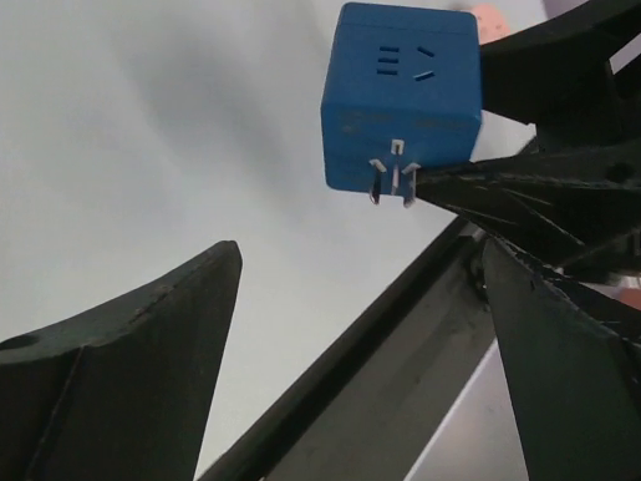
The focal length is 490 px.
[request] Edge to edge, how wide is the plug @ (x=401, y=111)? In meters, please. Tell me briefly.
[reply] A grasp on the plug @ (x=401, y=111) requires a jaw opening of about 0.059m.
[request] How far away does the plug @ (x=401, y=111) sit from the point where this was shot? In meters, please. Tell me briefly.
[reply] Looking through the camera, the plug @ (x=401, y=111) is about 0.179m away.
